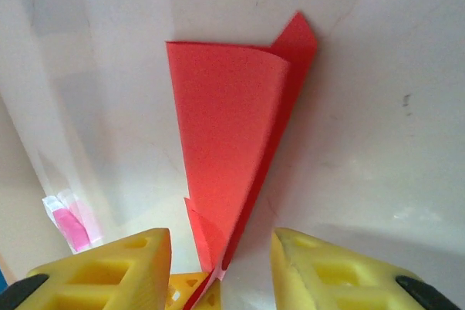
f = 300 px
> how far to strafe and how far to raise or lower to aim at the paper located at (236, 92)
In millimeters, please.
6 to the right, 31 up
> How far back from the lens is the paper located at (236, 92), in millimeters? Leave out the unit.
128
